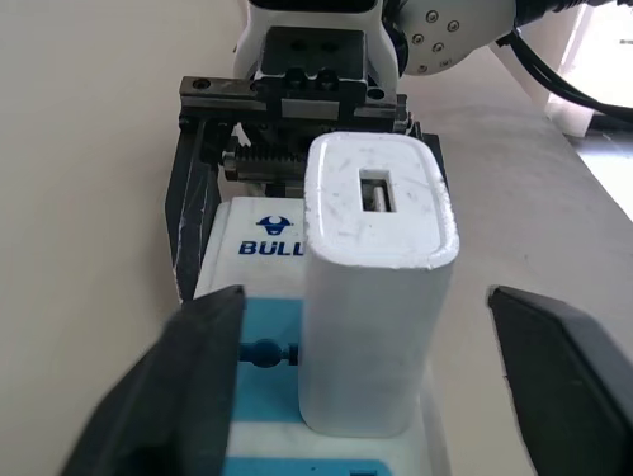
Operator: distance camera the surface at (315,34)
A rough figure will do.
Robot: around 0.18 metres
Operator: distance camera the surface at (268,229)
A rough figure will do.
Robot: around 0.16 metres
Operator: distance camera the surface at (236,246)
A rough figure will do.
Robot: around 0.15 metres
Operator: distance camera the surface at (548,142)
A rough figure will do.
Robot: around 0.29 metres
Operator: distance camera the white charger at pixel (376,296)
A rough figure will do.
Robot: around 0.08 metres
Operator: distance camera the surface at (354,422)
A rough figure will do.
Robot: around 0.10 metres
